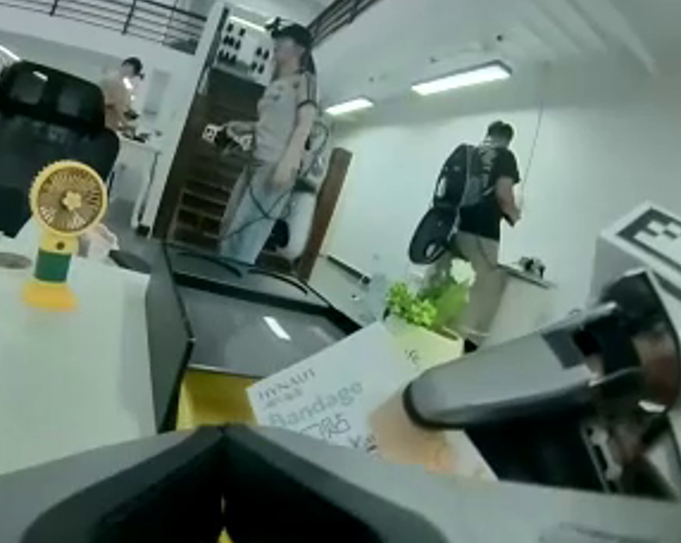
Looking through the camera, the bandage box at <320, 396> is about 20 cm away.
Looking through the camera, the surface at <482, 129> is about 355 cm away.
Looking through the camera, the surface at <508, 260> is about 308 cm away.
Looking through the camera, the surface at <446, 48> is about 330 cm away.
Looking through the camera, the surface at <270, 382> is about 21 cm away.
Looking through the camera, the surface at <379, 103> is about 518 cm away.
